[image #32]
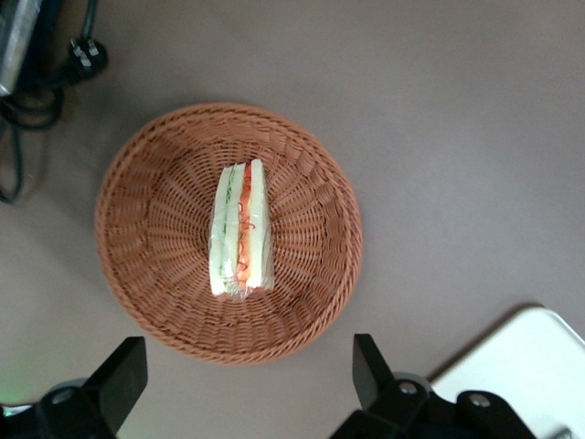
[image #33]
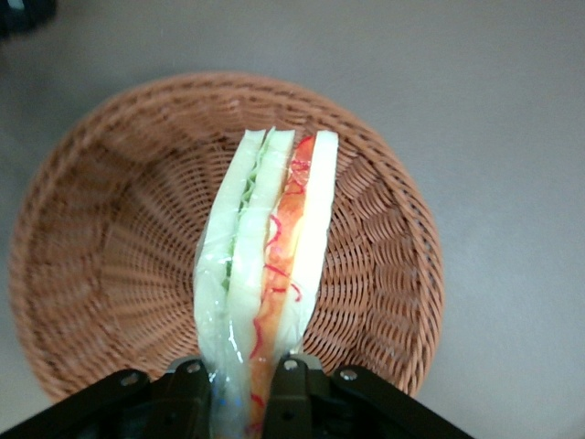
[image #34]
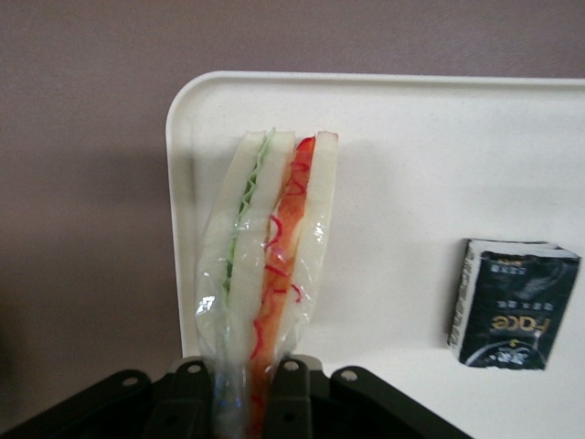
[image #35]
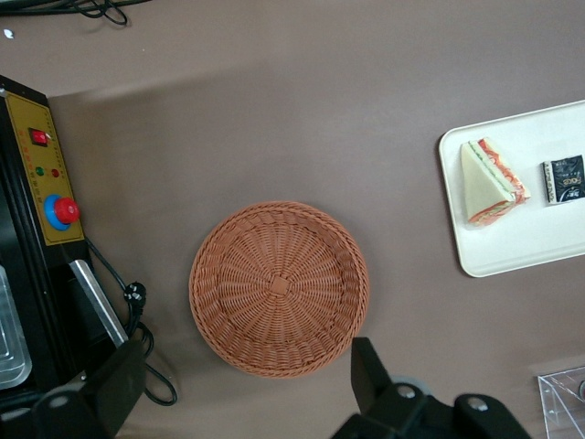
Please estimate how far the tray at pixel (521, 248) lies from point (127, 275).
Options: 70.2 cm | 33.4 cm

70.2 cm

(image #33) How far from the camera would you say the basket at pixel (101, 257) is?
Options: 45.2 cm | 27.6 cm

27.6 cm

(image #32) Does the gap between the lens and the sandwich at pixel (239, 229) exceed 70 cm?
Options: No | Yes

No

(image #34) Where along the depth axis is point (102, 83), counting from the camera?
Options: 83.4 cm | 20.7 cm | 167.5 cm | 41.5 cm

20.7 cm

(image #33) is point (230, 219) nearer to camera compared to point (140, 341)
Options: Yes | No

Yes

